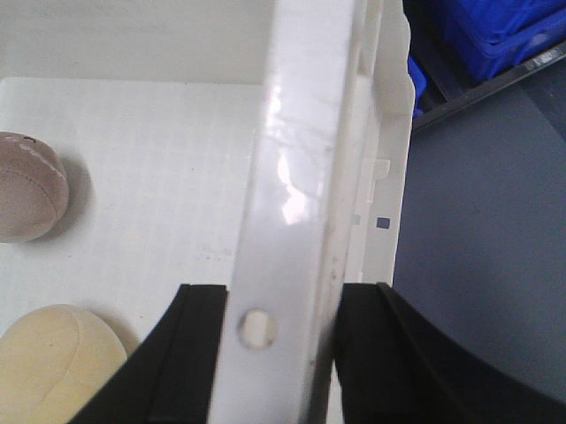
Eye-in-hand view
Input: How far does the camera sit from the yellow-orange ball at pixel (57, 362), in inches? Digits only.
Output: 10.8
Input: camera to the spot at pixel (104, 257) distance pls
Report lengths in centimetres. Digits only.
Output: 34.6
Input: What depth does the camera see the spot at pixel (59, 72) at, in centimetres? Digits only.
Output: 37.0
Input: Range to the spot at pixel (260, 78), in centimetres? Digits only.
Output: 31.6
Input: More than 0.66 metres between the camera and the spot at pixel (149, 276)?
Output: nope
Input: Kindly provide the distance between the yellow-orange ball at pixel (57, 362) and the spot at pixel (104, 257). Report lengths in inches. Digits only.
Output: 3.6
